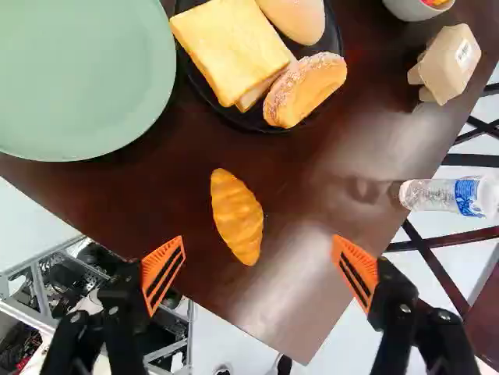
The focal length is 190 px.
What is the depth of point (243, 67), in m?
0.234
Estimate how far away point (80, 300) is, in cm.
52.6
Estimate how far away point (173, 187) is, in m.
0.257
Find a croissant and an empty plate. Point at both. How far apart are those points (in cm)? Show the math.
Croissant: at (236, 217), depth: about 24.0 cm
Empty plate: at (78, 78), depth: about 21.2 cm
Offset across the image: about 24.8 cm
Depth offset = 24.0 - 21.2 = 2.8 cm
Distance = sqrt(offset across the image^2 + depth offset^2) = sqrt(24.8^2 + 2.8^2) = 25.0 cm
